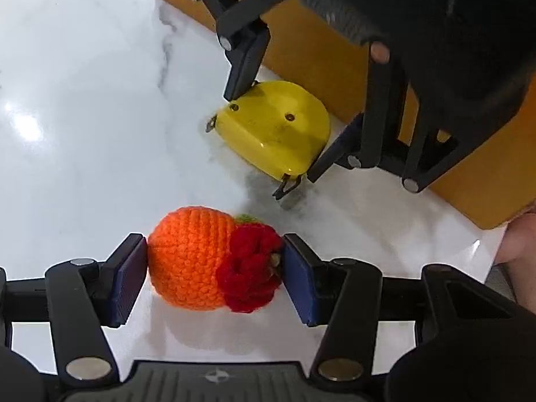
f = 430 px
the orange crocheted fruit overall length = 35 mm.
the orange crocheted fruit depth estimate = 135 mm.
